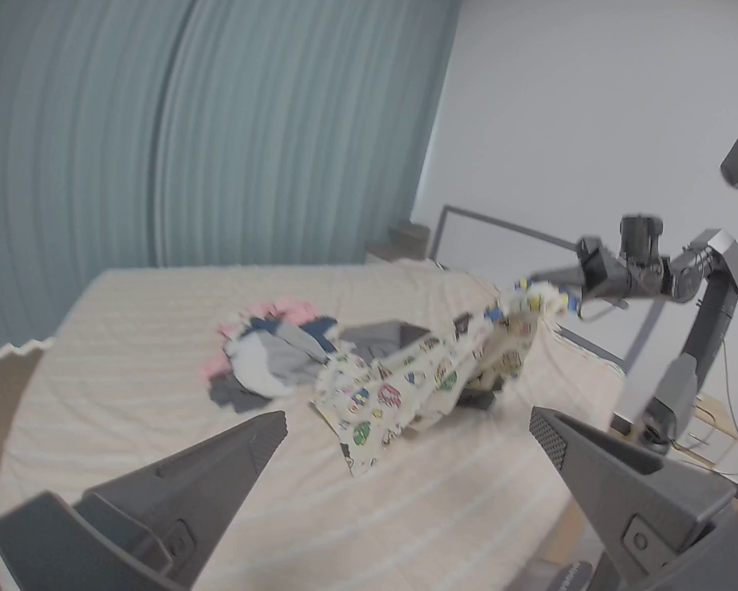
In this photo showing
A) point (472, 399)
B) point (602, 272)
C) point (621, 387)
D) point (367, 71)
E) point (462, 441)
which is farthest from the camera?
point (367, 71)

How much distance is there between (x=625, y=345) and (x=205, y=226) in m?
2.128

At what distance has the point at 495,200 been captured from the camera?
1.427m

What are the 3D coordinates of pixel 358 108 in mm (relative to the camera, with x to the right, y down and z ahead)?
(-93, -1144, 1390)

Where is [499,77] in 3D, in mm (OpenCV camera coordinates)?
(811, -1441, 1236)

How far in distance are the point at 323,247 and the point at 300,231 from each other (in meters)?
0.198

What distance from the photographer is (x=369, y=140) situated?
60.35 inches

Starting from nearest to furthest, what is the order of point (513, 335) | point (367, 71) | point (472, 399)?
1. point (513, 335)
2. point (472, 399)
3. point (367, 71)

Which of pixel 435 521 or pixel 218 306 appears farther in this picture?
pixel 218 306

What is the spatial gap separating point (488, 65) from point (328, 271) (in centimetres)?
177.0

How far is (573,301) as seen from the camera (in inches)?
10.39

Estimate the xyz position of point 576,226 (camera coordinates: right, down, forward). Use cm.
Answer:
(104.2, -34.6, 103.5)

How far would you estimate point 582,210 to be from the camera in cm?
100.2

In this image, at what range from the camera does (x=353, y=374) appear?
0.594m

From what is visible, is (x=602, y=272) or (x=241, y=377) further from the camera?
(x=241, y=377)

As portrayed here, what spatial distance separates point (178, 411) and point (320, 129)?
146.7cm

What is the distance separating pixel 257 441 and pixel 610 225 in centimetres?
148.3

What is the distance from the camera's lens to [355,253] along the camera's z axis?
6.158ft

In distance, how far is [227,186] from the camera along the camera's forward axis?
120.5 cm

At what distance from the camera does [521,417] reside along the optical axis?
0.579m

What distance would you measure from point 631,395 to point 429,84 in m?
2.362

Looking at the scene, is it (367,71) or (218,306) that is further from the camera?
(367,71)

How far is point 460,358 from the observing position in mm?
356
